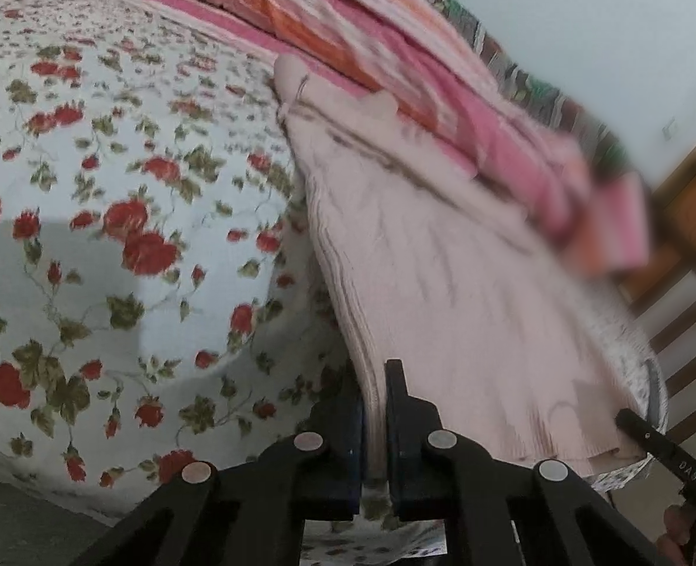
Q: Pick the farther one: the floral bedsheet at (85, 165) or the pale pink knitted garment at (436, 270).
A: The pale pink knitted garment.
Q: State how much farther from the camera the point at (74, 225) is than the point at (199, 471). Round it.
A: Approx. 5 cm.
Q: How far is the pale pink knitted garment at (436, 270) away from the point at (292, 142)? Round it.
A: Approx. 14 cm.
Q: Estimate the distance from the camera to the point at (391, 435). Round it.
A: Approx. 8 cm.
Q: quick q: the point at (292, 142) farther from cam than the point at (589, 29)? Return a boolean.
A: False
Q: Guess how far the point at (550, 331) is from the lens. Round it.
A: Approx. 29 cm.
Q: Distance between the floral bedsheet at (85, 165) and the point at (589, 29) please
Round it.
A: Approx. 120 cm.
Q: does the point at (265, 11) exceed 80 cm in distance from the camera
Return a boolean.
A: False
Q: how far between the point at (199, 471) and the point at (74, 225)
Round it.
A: Approx. 12 cm.
